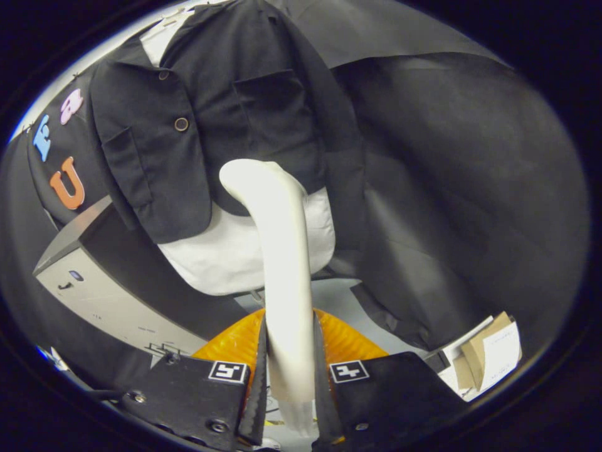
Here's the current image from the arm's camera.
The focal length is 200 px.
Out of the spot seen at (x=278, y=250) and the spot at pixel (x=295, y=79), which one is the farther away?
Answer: The spot at pixel (x=295, y=79).
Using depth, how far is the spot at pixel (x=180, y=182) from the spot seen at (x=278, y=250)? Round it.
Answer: 21 centimeters.
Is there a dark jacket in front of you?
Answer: Yes, there is.
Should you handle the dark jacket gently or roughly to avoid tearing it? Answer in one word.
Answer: Gently
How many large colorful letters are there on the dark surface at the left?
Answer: There are three colorful letters.
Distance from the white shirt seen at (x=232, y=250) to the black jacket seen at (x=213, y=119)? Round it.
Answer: 23 centimeters.
